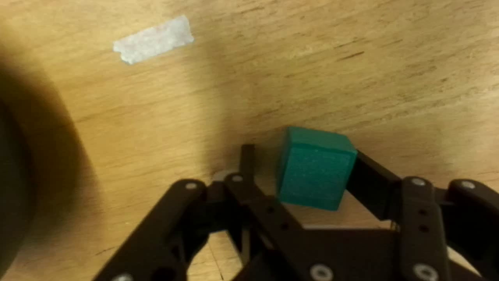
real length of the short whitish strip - 39 mm
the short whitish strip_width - 13 mm
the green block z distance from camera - 135 mm
